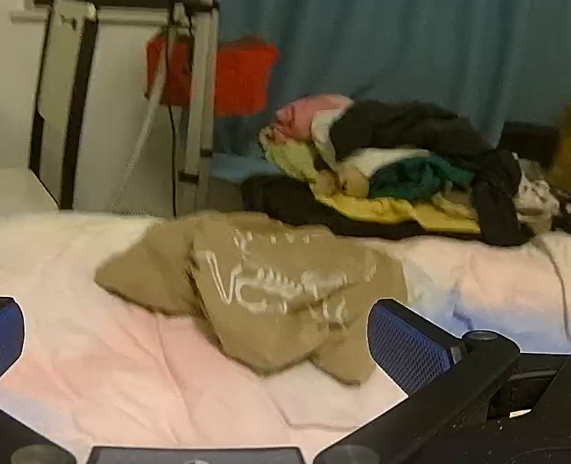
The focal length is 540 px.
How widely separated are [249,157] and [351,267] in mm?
969

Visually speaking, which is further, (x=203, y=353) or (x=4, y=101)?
(x=4, y=101)

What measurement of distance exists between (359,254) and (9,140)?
157.3 cm

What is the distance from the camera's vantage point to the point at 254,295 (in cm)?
56.4

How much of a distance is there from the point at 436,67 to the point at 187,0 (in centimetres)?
99.9

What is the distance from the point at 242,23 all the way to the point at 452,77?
0.742 metres

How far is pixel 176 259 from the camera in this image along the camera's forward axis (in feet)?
2.134

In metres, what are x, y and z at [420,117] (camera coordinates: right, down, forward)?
(0.369, -0.298, 1.397)

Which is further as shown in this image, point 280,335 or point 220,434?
point 280,335

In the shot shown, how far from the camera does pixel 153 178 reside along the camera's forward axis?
1.744 m

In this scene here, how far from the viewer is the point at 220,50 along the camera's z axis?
130.4cm

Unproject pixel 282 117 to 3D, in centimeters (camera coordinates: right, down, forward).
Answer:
(-0.4, -33.2, 154.9)

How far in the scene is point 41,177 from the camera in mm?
1458

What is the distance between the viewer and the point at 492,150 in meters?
1.435

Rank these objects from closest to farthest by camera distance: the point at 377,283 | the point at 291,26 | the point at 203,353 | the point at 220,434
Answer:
the point at 220,434 → the point at 203,353 → the point at 377,283 → the point at 291,26

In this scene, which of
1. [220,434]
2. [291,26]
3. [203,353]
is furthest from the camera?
[291,26]

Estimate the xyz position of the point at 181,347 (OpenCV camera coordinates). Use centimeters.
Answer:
(-10.7, 12.3, 55.1)

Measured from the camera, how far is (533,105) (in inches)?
71.41

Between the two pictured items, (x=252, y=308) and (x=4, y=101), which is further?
(x=4, y=101)

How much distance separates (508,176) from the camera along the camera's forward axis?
1429 mm

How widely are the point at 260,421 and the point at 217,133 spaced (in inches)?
50.85

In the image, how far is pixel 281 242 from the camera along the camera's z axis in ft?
2.227

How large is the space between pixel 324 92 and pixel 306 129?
278mm
